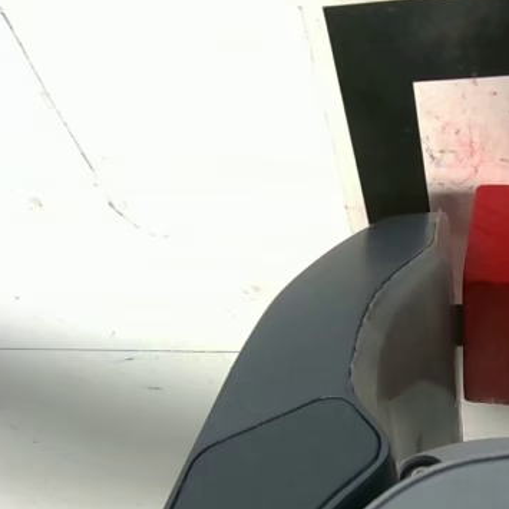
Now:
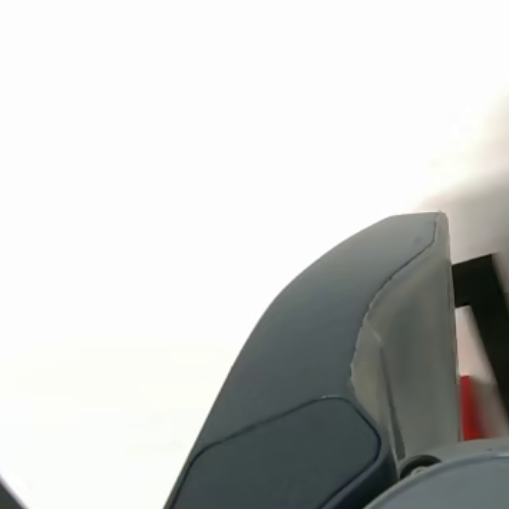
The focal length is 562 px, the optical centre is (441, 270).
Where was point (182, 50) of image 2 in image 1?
out of view
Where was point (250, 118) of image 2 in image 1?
out of view
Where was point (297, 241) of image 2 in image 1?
out of view
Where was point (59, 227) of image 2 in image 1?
out of view
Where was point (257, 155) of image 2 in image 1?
out of view
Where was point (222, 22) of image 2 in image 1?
out of view
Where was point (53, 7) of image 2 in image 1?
out of view
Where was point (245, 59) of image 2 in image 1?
out of view
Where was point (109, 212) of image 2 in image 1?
out of view
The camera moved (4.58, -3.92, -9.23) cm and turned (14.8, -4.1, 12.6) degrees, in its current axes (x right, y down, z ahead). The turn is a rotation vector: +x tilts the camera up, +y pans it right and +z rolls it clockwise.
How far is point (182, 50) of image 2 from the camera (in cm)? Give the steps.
Match in image 1: out of view, so can't triangulate
Estimated depth ≈ 18.7 cm
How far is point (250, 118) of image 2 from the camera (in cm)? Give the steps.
Match in image 1: out of view, so can't triangulate
Estimated depth ≈ 19.6 cm
